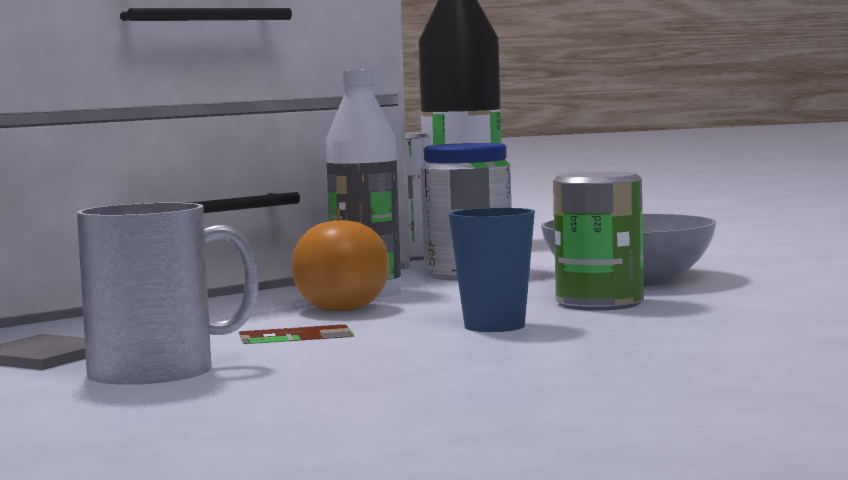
Could you estimate how far the mug seen at <152, 291> is from the camera? Use feet. Round it. Just the number. 3
What's the range from the camera to the card seen at <295, 334>? Use feet. Round it. Just the number. 4
How far does the camera sit from the jar seen at <458, 189>? Use feet. Round it. Just the number. 5
From this vantage point, how far off is point <150, 447>? Use feet. Round it. Just the number. 3
If I'm looking through this camera, how far away is the bottle seen at <365, 168>? Use feet. Round it. Just the number. 4
Need depth of point <558, 35> from the camera. Use feet. Round it. Just the number. 13
